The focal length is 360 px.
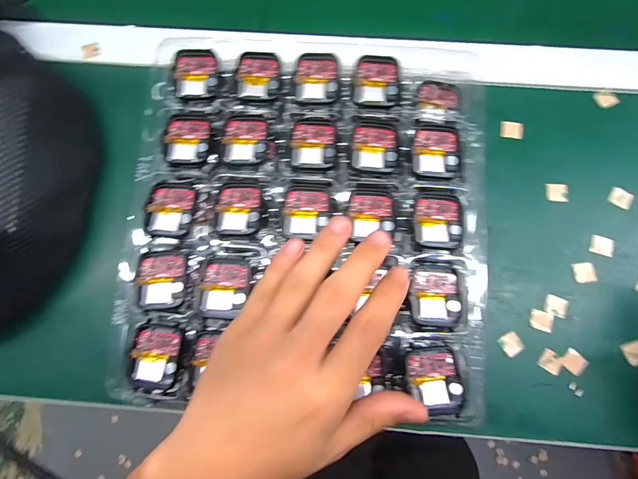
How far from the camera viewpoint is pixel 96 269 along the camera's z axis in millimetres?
324

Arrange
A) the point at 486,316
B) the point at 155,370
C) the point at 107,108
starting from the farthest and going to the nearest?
the point at 107,108
the point at 486,316
the point at 155,370

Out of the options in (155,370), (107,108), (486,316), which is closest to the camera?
(155,370)

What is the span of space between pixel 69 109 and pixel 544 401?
1.467ft

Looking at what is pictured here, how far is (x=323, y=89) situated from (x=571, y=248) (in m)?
0.24

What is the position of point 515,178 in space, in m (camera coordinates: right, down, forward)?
(0.171, -0.053, 0.313)

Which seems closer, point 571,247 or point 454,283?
point 454,283

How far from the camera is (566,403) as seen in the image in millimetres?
276

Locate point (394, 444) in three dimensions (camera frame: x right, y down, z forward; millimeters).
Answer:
(86, 232, 408)

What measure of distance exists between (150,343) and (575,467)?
1.14 metres

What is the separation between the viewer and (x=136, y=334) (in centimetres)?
25.8

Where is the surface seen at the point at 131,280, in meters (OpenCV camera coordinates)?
(-0.136, 0.030, 0.260)

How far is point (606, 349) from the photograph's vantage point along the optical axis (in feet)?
0.93

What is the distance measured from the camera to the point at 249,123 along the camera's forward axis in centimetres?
28.6

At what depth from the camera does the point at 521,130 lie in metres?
0.32

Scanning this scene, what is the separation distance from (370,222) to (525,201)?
0.480ft

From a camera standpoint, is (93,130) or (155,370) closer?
(155,370)

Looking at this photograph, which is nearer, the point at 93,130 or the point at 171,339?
the point at 171,339

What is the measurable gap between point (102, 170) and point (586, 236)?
42.4 centimetres

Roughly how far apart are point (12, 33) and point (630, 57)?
0.57 metres

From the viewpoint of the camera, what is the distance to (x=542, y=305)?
28.9 centimetres

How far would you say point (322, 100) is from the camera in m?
0.29

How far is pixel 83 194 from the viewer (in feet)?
1.01
